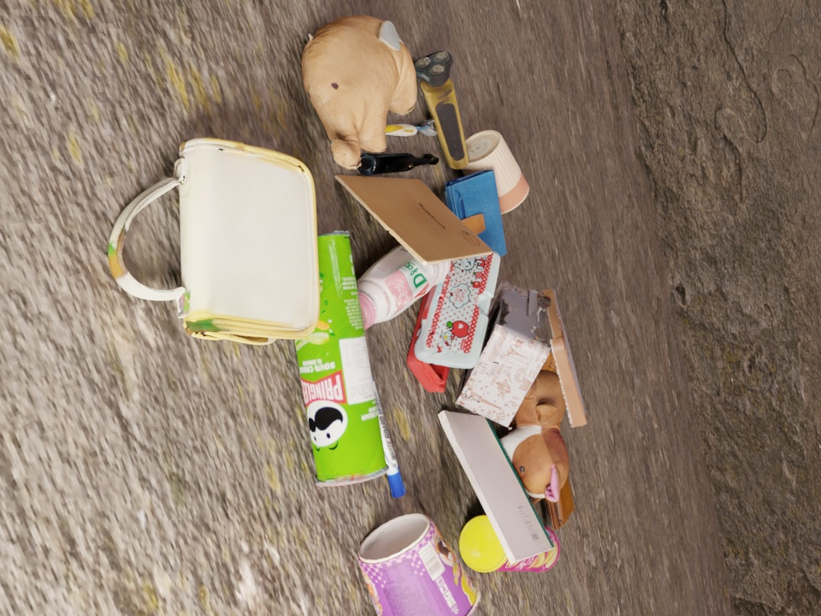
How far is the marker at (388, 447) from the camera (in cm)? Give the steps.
Edges: (374, 383), (402, 496)
Actual size across the line of sight ≈ 13.0 cm
Size in the image = sqrt((402 - 374)^2 + (496 - 383)^2) = 116 px
Focal length ≈ 780 px
Depth = focal length * actual size / size in the image = 780 * 13.0 / 116 = 87.4 cm
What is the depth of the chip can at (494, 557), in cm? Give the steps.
Edges: (458, 537), (558, 558)
Actual size across the line of sight ≈ 14.2 cm
Size in the image = sqrt((558 - 458)^2 + (558 - 537)^2) = 102 px
Depth = focal length * actual size / size in the image = 780 * 14.2 / 102 = 108.6 cm
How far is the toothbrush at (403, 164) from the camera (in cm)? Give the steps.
Edges: (360, 162), (438, 162)
Actual size across the line of sight ≈ 10.1 cm
Size in the image = 438 - 360 = 78 px
Depth = focal length * actual size / size in the image = 780 * 10.1 / 78 = 101.0 cm
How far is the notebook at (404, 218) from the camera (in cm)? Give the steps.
Edges: (335, 176), (491, 253)
Actual size across the line of sight ≈ 21.0 cm
Size in the image = sqrt((491 - 335)^2 + (253 - 176)^2) = 174 px
Depth = focal length * actual size / size in the image = 780 * 21.0 / 174 = 94.1 cm
